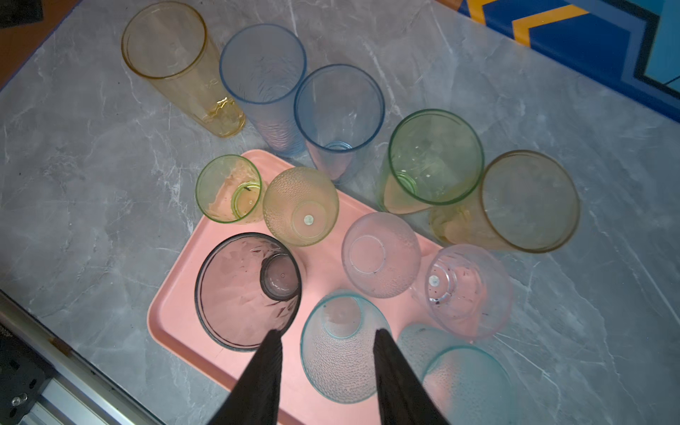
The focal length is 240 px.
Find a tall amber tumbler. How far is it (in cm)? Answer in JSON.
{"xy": [171, 54], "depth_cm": 27.5}
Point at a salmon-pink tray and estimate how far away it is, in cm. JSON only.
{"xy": [173, 323], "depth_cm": 31.2}
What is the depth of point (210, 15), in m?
0.403
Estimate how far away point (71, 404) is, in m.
0.301
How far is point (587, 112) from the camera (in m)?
0.367
